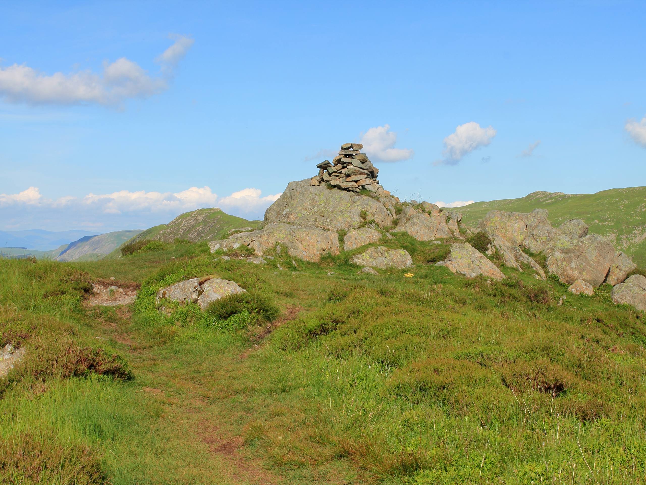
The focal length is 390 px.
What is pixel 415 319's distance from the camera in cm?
1168

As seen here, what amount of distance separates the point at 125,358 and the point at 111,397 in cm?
226

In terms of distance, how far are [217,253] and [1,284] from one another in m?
11.8

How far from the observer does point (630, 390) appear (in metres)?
7.33

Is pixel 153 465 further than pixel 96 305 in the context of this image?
No

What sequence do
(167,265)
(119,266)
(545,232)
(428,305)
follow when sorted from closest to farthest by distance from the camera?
1. (428,305)
2. (167,265)
3. (119,266)
4. (545,232)

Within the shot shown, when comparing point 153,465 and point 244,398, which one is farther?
point 244,398

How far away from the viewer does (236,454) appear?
6.14 meters

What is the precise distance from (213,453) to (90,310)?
10.5 meters

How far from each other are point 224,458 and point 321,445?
1.52 metres

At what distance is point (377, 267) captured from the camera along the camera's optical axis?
81.9 ft

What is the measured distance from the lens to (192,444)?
6359 millimetres

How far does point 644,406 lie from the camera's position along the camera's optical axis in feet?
21.3

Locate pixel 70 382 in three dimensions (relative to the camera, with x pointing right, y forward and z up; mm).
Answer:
(-4840, 7398, -2690)

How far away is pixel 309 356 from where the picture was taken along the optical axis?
10.2 m

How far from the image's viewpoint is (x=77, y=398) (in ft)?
22.2

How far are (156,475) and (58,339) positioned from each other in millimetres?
5079

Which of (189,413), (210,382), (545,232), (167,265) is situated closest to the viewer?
(189,413)

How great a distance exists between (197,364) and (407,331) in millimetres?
5841

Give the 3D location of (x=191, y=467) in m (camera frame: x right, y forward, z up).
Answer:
(-1.88, 5.51, -3.22)

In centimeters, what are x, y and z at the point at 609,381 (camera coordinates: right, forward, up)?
(575, 773, -278)

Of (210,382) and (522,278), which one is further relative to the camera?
(522,278)

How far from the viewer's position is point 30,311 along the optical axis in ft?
37.0
